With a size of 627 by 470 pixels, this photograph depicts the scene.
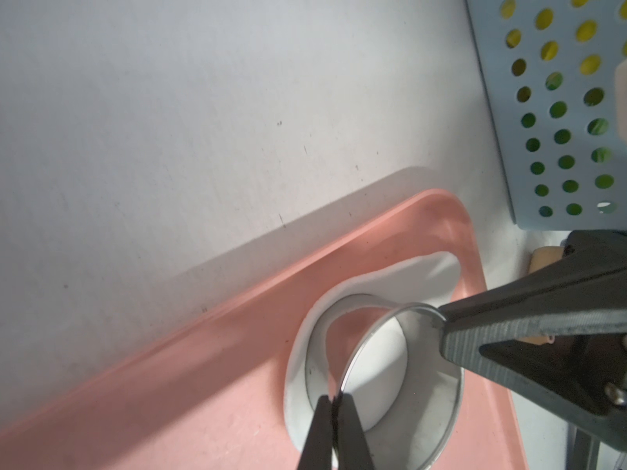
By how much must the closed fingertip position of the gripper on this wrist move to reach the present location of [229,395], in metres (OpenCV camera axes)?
(-0.036, 0.010, 0.016)

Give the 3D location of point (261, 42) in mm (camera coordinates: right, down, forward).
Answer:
(-21, -75, 112)

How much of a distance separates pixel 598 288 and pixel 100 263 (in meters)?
0.174

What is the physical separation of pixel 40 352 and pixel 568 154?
0.941ft

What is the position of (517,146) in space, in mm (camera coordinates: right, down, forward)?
(150, -61, 196)

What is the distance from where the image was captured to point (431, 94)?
16.1cm

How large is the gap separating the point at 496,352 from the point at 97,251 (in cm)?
16.1

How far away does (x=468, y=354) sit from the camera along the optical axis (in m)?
0.115

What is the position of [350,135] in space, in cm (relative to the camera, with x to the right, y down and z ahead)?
(1.9, -4.6, 13.3)

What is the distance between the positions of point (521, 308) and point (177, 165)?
144 millimetres

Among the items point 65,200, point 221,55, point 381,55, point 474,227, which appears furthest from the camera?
point 474,227

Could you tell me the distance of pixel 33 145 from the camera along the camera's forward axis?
8.1 centimetres

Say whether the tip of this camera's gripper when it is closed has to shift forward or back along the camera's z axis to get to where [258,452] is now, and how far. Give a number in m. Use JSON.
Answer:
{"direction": "forward", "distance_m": 0.026}

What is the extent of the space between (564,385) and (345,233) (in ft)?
0.359

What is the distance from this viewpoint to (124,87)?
91 millimetres

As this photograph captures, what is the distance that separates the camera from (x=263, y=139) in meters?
0.113

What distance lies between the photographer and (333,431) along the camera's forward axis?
0.074 m

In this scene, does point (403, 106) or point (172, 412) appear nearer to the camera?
point (172, 412)

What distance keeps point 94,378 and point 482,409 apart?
0.243 meters

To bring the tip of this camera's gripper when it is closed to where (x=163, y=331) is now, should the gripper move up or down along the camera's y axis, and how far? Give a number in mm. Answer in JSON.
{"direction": "up", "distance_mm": 20}

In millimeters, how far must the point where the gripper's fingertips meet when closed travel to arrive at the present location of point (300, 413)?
39

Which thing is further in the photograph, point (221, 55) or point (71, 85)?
point (221, 55)

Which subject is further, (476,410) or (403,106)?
(476,410)

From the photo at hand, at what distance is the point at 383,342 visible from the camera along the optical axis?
132 mm

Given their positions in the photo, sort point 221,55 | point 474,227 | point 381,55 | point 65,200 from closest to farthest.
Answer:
point 65,200, point 221,55, point 381,55, point 474,227

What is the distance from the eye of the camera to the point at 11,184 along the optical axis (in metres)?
0.078

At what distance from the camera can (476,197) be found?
0.618ft
